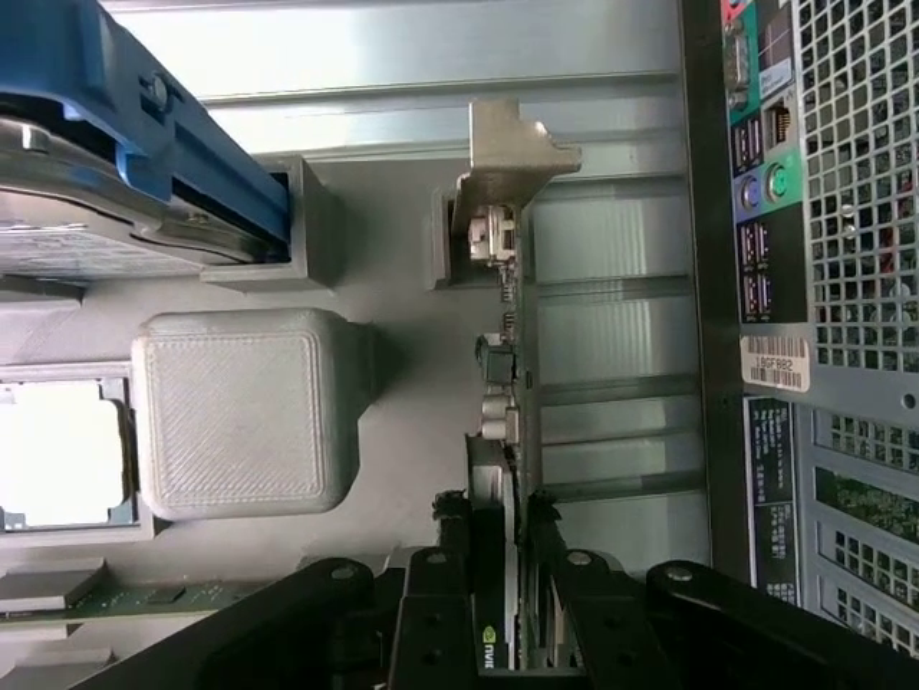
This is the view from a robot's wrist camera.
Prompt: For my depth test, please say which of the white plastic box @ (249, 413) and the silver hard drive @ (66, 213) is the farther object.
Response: the silver hard drive

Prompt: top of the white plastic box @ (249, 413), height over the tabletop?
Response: 140 millimetres

